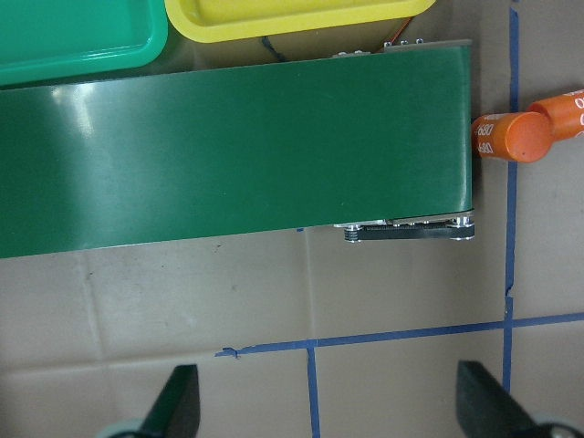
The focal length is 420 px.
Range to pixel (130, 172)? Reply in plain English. Somewhere near 378 mm.
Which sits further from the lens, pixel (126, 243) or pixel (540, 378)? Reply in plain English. pixel (540, 378)
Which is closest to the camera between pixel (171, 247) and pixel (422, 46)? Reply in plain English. Pixel (422, 46), by the look of it.
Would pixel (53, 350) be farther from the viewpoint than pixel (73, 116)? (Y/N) Y.
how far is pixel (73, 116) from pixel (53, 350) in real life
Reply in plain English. It's about 285 mm.
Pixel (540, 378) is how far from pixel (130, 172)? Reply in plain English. roughly 533 mm
